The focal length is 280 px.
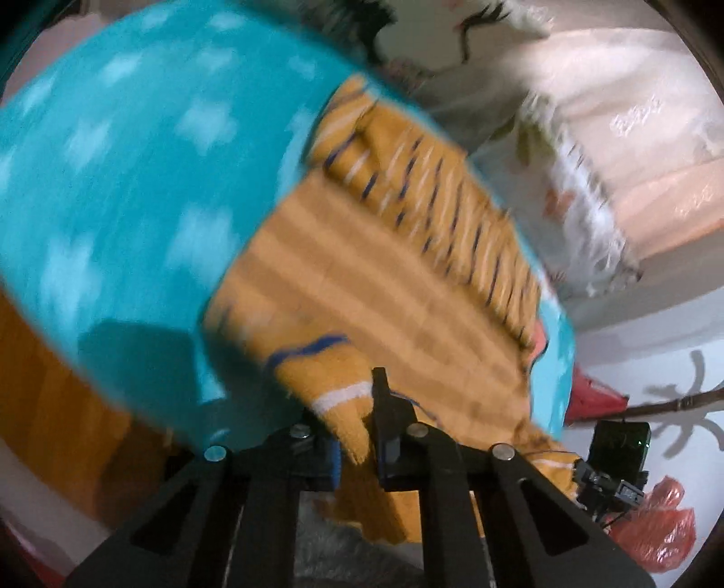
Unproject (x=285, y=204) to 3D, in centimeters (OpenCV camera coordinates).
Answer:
(-5.8, -7.7, 20.7)

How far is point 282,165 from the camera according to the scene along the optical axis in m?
0.220

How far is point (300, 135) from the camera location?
0.235 meters

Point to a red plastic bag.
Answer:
(656, 529)

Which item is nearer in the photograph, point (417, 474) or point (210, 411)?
point (417, 474)

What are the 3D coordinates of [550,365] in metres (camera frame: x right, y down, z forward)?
(0.421, 0.139, 0.494)

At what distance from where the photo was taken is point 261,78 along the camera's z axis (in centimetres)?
21.8

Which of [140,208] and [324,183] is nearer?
[140,208]

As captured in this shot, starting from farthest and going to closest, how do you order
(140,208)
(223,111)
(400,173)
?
(400,173) > (223,111) > (140,208)

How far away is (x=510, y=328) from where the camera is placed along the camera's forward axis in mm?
346

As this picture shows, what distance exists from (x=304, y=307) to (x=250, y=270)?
4.6 centimetres

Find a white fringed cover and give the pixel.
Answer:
(588, 181)

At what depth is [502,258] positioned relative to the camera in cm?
36.1

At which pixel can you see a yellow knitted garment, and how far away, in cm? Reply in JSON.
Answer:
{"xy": [362, 281], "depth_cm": 22.8}

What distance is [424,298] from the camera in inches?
10.41

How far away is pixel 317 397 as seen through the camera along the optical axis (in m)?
0.090

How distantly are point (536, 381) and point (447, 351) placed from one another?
32.3 centimetres

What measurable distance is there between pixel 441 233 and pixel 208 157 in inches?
9.37

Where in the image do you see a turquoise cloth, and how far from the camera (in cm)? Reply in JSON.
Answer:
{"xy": [136, 181], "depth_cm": 14.5}

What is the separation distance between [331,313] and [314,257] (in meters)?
0.045

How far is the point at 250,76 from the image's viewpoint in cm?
21.0
